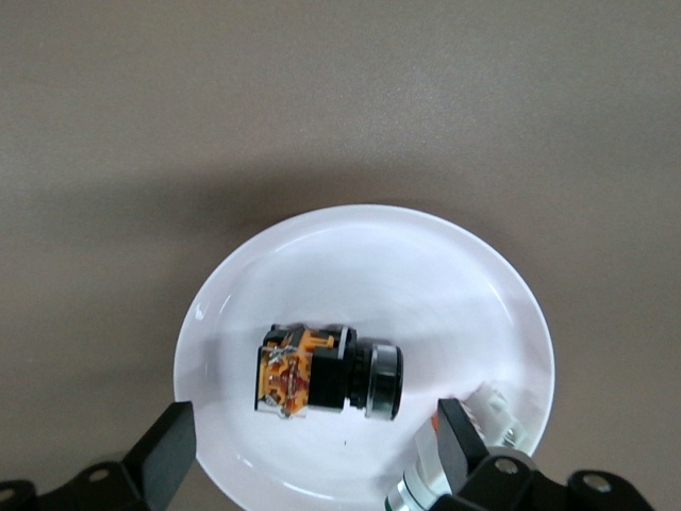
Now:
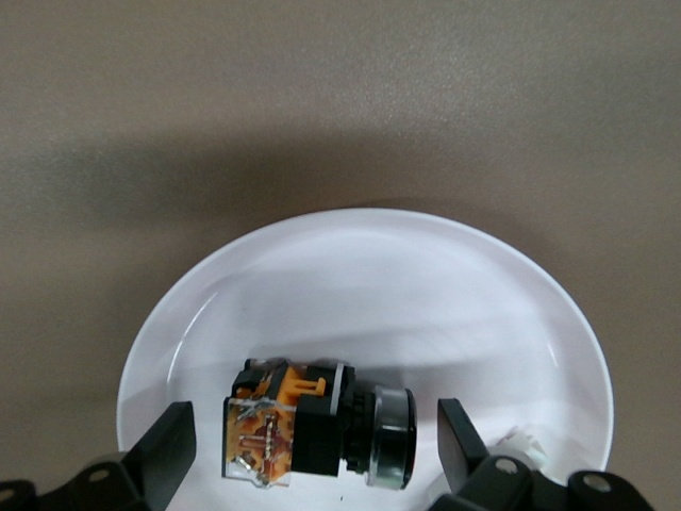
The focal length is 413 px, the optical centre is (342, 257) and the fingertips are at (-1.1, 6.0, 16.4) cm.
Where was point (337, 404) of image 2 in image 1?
[343, 352]
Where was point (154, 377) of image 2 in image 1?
[202, 337]
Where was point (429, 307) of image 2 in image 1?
[415, 284]
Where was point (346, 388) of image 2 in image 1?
[350, 341]
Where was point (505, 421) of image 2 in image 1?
[476, 377]
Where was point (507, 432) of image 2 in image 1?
[477, 387]
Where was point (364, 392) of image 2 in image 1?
[363, 348]
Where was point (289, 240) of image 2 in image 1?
[305, 230]
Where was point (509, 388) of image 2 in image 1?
[479, 352]
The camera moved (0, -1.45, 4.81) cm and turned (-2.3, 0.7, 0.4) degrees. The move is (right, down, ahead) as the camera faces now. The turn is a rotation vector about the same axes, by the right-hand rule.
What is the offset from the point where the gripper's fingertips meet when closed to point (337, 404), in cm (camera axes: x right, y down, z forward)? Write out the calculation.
In image 1: (343, 352)
Lens distortion: small
Corrected for the turn = (343, 352) rotated by (2.3, -0.7, -0.4) degrees = (339, 335)
Disparity in y = 335 − 404 = -69 px
Pixels from centre = 335 − 257 = 78 px
Depth = (focal length × move down − pixels from centre × move ahead) ÷ disparity = (413 × (-1.45) − 78 × 4.81) ÷ (-69) = (-598.85 − 375.18) ÷ (-69) = -974.03 ÷ (-69) = 14.1 cm
Right of the camera = (x − centre x) × depth ÷ focal length = (337 − 342) × 14.1 ÷ 413 = -0.2 cm
Down from the camera = (y − centre y) × depth ÷ focal length = (404 − 257) × 14.1 ÷ 413 = 5.0 cm
Offset = (right, down, depth) − fingertips = (-0.2, 5.0, 14.1) − (-1.1, 6.0, 16.4) = (0.9, -1.0, -2.3) cm
If I closed now, would that point be between the fingertips? maybe
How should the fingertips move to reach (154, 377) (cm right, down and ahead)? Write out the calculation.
In image 1: (202, 337)
Lens distortion: small
Corrected for the turn = (202, 337) rotated by (2.3, -0.7, -0.4) degrees = (198, 321)
Disparity in y = 321 − 377 = -56 px
Pixels from centre = 321 − 257 = 64 px
Depth = (focal length × move down − pixels from centre × move ahead) ÷ disparity = (413 × (-1.45) − 64 × 4.81) ÷ (-56) = (-598.85 − 307.84) ÷ (-56) = -906.69 ÷ (-56) = 16.2 cm
Right of the camera = (x − centre x) × depth ÷ focal length = (154 − 342) × 16.2 ÷ 413 = -7.4 cm
Down from the camera = (y − centre y) × depth ÷ focal length = (377 − 257) × 16.2 ÷ 413 = 4.7 cm
Offset = (right, down, depth) − fingertips = (-7.4, 4.7, 16.2) − (-1.1, 6.0, 16.4) = (-6.3, -1.3, -0.2) cm
If I closed now, would that point be between the fingertips? no
